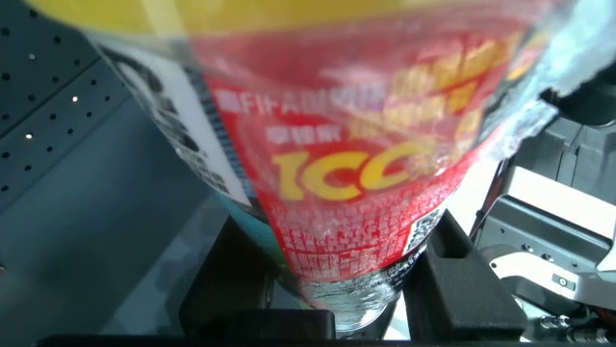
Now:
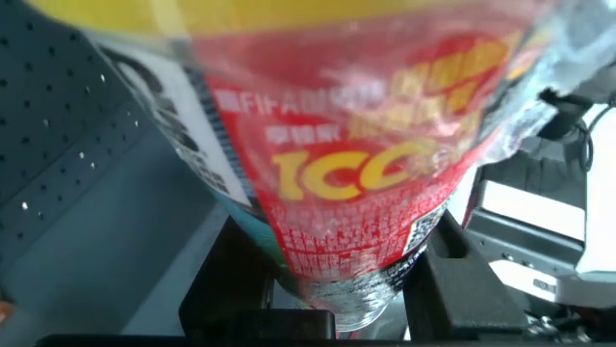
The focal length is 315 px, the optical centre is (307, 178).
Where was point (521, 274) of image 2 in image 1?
[540, 268]
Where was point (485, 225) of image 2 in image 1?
[508, 213]
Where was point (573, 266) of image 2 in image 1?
[594, 264]
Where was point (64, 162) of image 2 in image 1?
[55, 107]
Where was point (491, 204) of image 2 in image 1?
[517, 192]
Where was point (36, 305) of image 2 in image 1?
[24, 266]
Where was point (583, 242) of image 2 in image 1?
[611, 240]
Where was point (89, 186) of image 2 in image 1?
[82, 137]
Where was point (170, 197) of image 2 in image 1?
[176, 157]
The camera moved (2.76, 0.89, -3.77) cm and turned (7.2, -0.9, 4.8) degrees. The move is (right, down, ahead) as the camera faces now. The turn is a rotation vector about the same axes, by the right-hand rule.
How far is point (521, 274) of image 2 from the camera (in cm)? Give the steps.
In image 1: (540, 268)
Lens distortion: small
Without the rotation = (540, 268) rotated by (-7.2, 0.9, -4.8) degrees = (567, 292)
Parallax in x = 567 - 521 = 46 px
Pixels from centre = 567 - 307 = 260 px
Depth = (focal length × move right - pixels from centre × move ahead) / parallax = (315 × 2.76 - 260 × (-3.77)) / 46 = (869.4 - (-980.2)) / 46 = 1849.6 / 46 = 40.2 cm
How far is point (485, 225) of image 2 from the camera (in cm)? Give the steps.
In image 1: (508, 213)
Lens distortion: small
Without the rotation = (508, 213) rotated by (-7.2, 0.9, -4.8) degrees = (523, 237)
Parallax in x = 523 - 485 = 38 px
Pixels from centre = 523 - 307 = 216 px
Depth = (focal length × move right - pixels from centre × move ahead) / parallax = (315 × 2.76 - 216 × (-3.77)) / 38 = (869.4 - (-814.32)) / 38 = 1683.72 / 38 = 44.3 cm
